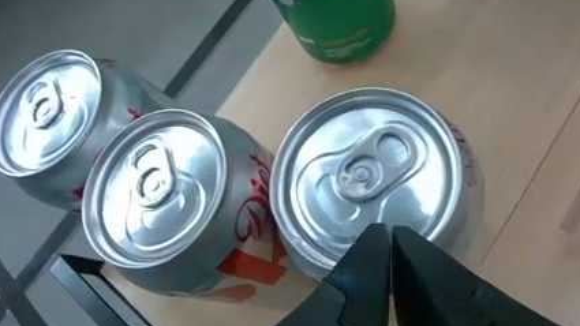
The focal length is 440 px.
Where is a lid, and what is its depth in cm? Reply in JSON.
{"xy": [42, 112], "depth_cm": 16.7}
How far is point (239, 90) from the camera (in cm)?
30.0
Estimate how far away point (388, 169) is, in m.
0.13
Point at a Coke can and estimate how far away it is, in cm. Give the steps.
Pixel: (70, 100)
Endpoints: (12, 179), (115, 66)
Apparent span = √((115 − 12)² + (179 − 66)²) = 153 px
Real span ≈ 5.6 cm
Depth = focal length × real span / apparent span = 440 × 5.6 / 153 = 16.1 cm
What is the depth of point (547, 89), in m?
0.24
